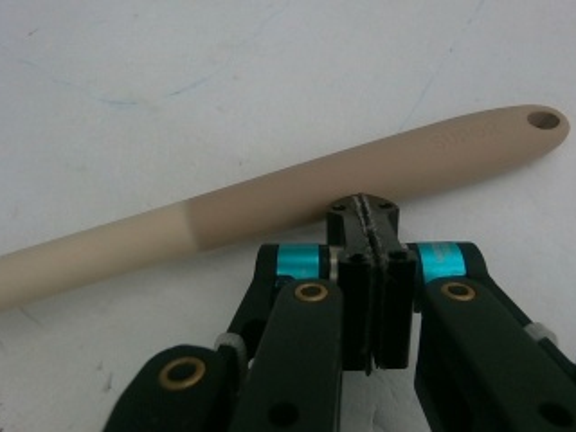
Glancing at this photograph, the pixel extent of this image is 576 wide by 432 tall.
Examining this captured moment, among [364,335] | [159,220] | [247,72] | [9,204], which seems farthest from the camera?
[247,72]

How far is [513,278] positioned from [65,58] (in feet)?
0.578

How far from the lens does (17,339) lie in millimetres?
105

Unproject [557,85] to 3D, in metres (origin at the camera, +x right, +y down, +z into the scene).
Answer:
(0.104, -0.051, 0.143)

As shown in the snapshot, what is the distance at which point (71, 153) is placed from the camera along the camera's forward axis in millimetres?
134

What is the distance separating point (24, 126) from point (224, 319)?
3.91 inches

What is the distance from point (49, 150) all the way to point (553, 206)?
0.165m

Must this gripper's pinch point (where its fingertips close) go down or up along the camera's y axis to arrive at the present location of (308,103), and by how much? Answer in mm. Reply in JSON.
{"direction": "up", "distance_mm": 47}

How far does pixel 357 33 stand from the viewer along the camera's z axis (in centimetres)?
16.0

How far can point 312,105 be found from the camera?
141 mm

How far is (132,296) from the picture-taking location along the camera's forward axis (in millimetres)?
110

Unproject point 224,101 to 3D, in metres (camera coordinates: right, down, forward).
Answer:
(-0.023, -0.041, 0.143)

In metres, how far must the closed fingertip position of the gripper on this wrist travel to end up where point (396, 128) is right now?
0.048

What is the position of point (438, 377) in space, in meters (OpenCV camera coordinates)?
(0.026, 0.028, 0.065)

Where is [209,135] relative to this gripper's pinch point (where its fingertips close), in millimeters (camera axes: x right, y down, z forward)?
(-44, -34, 24)

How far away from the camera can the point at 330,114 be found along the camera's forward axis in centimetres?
13.9

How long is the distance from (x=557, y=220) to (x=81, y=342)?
141 mm

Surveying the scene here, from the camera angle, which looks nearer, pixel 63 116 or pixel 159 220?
pixel 159 220

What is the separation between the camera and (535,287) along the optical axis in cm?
10.6

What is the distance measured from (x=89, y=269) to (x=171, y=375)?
0.060 m

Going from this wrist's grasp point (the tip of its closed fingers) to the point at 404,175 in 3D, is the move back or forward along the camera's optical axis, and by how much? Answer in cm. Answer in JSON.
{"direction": "back", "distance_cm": 1.8}

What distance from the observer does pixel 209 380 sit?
55 mm

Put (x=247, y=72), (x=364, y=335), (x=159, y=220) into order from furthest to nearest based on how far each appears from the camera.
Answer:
1. (x=247, y=72)
2. (x=159, y=220)
3. (x=364, y=335)

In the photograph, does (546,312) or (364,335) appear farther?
(546,312)

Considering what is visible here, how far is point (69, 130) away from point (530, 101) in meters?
0.166

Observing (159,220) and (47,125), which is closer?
(159,220)

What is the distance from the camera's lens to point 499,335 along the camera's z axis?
0.183 feet
